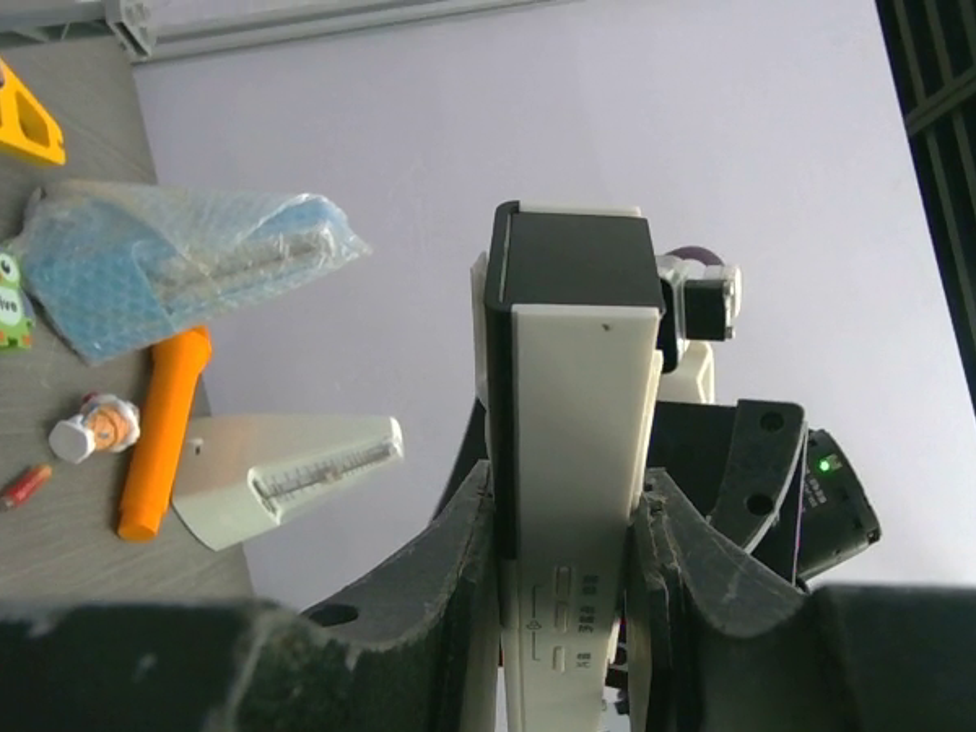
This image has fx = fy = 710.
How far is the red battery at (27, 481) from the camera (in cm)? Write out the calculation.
Physical size: about 3.8 cm
Endpoints: (0, 510), (44, 465)
Size in the image = sqrt((44 - 0)^2 + (510 - 465)^2) = 63 px
Depth = focal length * physical size / size in the image = 710 * 3.8 / 63 = 42.8 cm
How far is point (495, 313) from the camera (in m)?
0.085
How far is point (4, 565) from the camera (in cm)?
40.2
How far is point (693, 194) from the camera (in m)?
0.896
